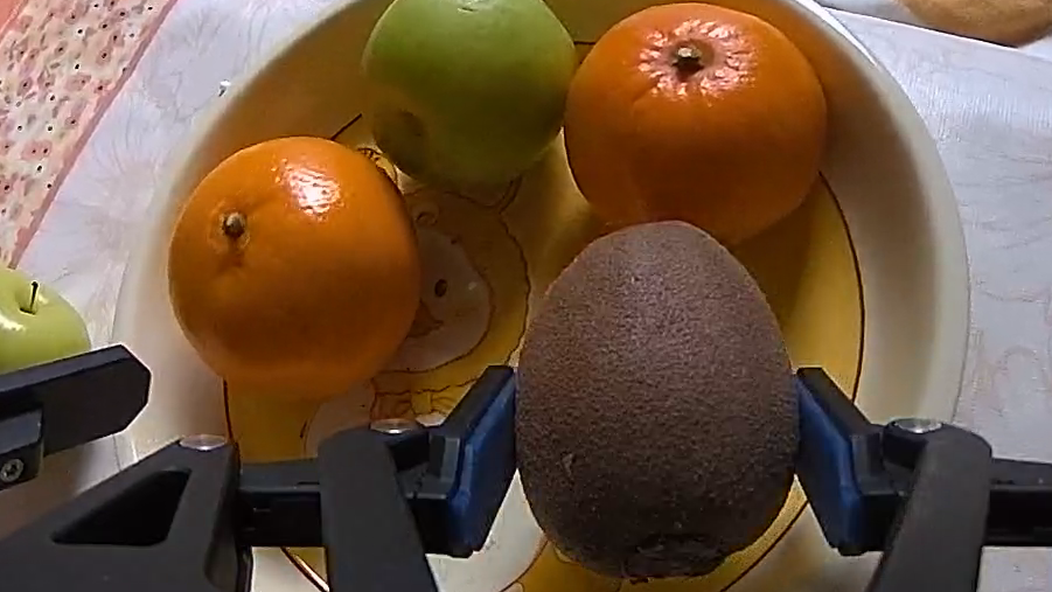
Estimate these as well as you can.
Prompt: After a horizontal mirror of the image, is the orange @ (696, 117) found to the right or left of the green apple @ (469, 64)?
Response: left

Prompt: If a robot asked for the item further right, in the camera's view, chose wrongly, which did it take, the green apple @ (469, 64) or the plain kiwi @ (657, 402)?
Response: the green apple

Prompt: Suppose a lens blur is added that grows stronger with distance from the camera. Which of the plain kiwi @ (657, 402) or the orange @ (696, 117) would be less blurred?
Response: the plain kiwi

Prompt: Stretching a string straight from the camera to each, which of the green apple @ (469, 64) or the plain kiwi @ (657, 402) needs less string?
Response: the plain kiwi

Prompt: In a top-to-bottom list of what's in the photo, would the green apple @ (469, 64) be placed ahead of the plain kiwi @ (657, 402)?
Response: yes

